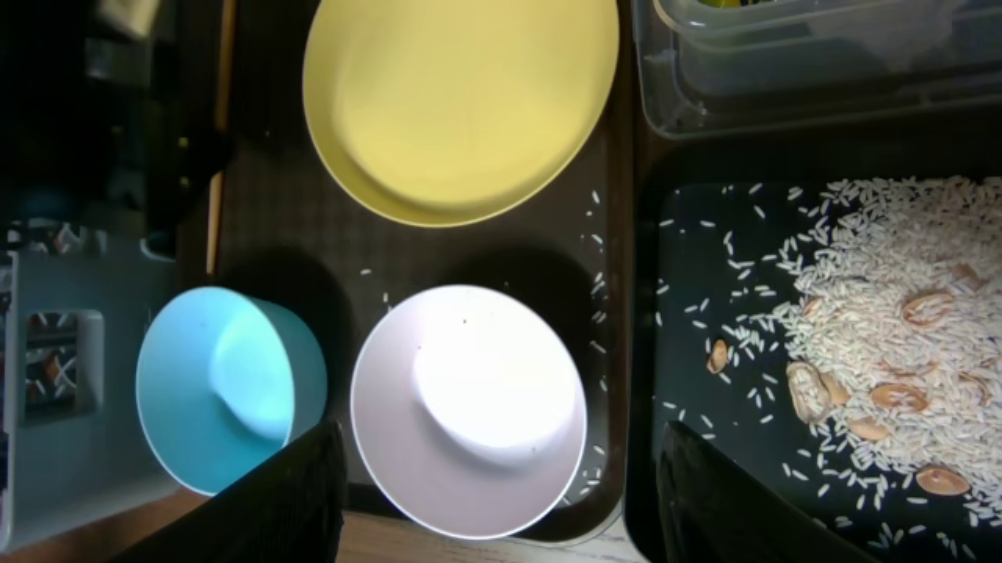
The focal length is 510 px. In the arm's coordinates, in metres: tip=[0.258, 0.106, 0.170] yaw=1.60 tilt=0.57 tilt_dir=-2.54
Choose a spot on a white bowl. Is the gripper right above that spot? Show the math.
White bowl: at (467, 393)
Where the gripper would land: (608, 361)
Gap right in the image ≈ -0.077 m
Gap up in the image ≈ -0.021 m
Image right, in the arm's axes = (cos(yaw), sin(yaw)) = (cos(1.60), sin(1.60)) = (-0.029, 1.000)
Image up, in the arm's axes = (-sin(yaw), cos(yaw)) = (-1.000, -0.029)
Move = gap right · image right + gap up · image up = -0.077 · (-0.029, 1.000) + (-0.021) · (-1.000, -0.029) = (0.023, -0.076) m
Goal = tip + move = (0.258, 0.106) + (0.023, -0.076) = (0.281, 0.030) m
Length of the move = √(0.023² + (-0.076)²) = 0.079 m
Lined up (within 0.02 m)? 0.079 ≥ 0.02, so no
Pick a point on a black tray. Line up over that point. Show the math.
Black tray: at (785, 163)
Where the gripper would land: (608, 361)
Gap right in the image ≈ 0.082 m
Gap up in the image ≈ 0.097 m
Image right, in the arm's axes = (cos(yaw), sin(yaw)) = (cos(1.60), sin(1.60)) = (-0.029, 1.000)
Image up, in the arm's axes = (-sin(yaw), cos(yaw)) = (-1.000, -0.029)
Move = gap right · image right + gap up · image up = 0.082 · (-0.029, 1.000) + 0.097 · (-1.000, -0.029) = (-0.099, 0.079) m
Goal = tip + move = (0.258, 0.106) + (-0.099, 0.079) = (0.159, 0.185) m
Length of the move = √((-0.099)² + 0.079²) = 0.127 m
Lined up before moving (within 0.02 m)? 0.127 ≥ 0.02, so no
